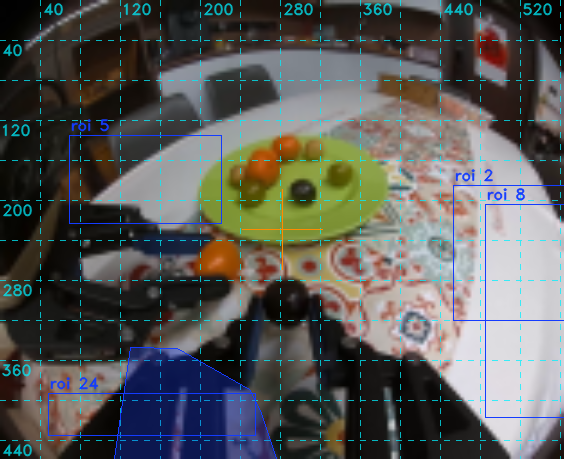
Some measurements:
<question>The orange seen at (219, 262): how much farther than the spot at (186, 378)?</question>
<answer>3 inches</answer>
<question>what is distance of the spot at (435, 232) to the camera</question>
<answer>8 inches</answer>
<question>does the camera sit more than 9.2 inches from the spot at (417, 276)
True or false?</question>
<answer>false</answer>
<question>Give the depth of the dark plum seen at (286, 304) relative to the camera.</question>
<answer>4 inches</answer>
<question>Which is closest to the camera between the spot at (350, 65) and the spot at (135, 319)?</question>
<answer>the spot at (135, 319)</answer>
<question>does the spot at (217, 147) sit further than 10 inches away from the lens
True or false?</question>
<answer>true</answer>
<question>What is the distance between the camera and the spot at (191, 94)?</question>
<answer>30 inches</answer>
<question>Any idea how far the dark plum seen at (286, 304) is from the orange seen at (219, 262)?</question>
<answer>2 inches</answer>
